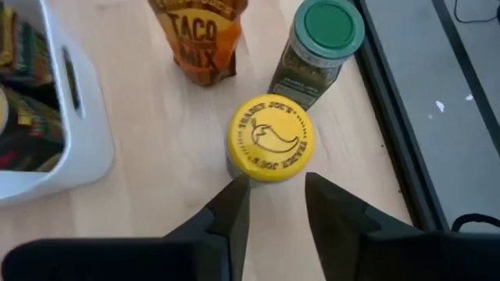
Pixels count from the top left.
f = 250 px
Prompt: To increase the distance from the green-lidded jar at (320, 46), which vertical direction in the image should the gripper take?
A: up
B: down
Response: B: down

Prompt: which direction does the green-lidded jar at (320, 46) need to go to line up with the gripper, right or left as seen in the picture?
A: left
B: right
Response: A: left

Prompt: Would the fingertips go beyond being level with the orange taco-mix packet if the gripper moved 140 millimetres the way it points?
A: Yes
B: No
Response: A: Yes

